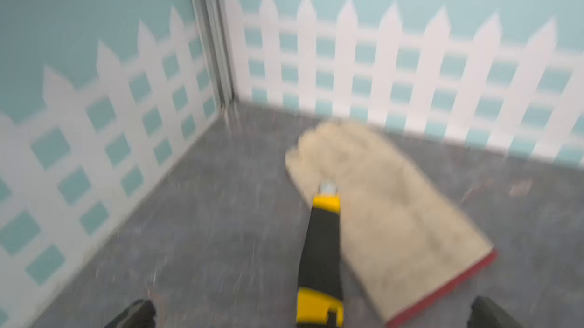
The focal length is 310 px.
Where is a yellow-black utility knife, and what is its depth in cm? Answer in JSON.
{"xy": [322, 258], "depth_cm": 28.0}
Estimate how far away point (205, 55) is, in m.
0.48
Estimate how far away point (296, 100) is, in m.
0.55
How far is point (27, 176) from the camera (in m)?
0.28
